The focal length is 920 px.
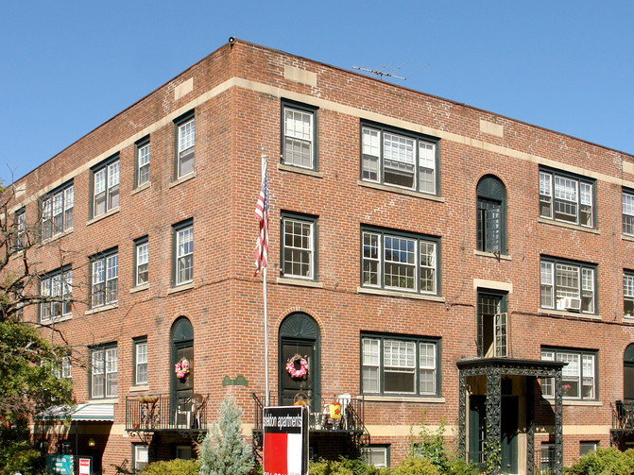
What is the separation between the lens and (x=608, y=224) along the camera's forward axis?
31181 millimetres

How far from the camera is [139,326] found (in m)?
26.7

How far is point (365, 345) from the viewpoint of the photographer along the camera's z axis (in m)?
24.7

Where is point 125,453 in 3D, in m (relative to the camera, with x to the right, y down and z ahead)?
(-5.57, 6.28, 26.81)

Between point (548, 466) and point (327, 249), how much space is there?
9795 mm

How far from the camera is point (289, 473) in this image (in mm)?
14941

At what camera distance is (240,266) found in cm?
2263

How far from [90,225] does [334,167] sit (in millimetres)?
9702

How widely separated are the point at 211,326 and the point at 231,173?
3.84m

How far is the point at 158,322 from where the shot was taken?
25.6 m

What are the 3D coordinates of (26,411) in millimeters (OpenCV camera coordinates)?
(-5656, 3390, 18011)

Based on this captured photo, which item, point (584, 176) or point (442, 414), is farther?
point (584, 176)

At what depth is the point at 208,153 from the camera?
24004mm

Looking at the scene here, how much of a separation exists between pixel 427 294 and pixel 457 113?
5.67 meters

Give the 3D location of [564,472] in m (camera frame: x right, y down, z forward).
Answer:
(7.22, 6.86, 26.88)

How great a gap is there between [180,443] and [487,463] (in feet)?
27.0

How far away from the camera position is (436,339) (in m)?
26.0

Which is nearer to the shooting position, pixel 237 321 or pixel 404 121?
pixel 237 321

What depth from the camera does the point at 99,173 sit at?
30.3 meters

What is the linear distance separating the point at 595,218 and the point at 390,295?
31.6 feet

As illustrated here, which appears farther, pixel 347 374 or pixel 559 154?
pixel 559 154
